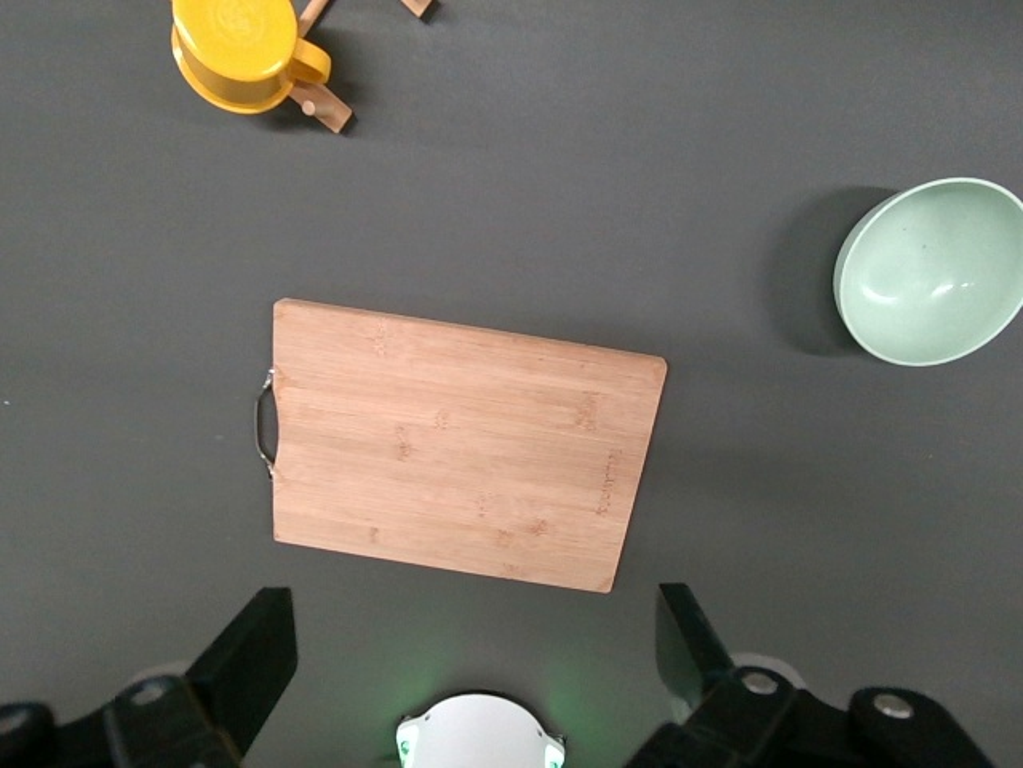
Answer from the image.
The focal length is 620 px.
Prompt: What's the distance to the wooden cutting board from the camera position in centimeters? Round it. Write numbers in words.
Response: Fifty-five centimetres

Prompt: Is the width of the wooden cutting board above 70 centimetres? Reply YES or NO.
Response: NO

